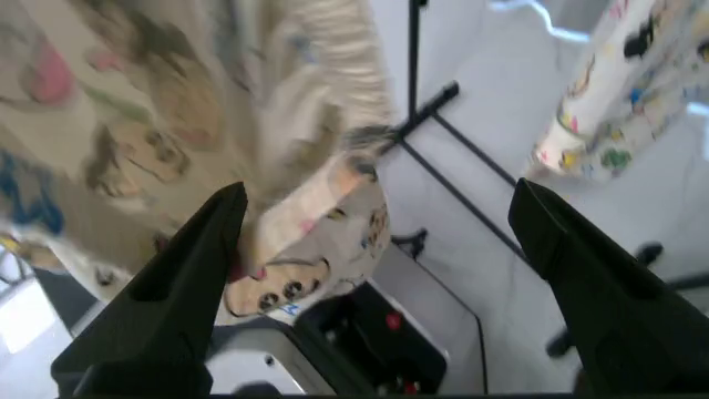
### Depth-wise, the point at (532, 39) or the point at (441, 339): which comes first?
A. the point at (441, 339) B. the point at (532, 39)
A

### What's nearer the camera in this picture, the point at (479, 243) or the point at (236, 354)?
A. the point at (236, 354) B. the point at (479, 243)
A

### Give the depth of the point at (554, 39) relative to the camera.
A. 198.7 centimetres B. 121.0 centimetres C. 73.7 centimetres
B

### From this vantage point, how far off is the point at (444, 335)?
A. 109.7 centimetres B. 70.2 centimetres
B

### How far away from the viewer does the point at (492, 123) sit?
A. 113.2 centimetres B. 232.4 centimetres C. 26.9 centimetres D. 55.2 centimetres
A

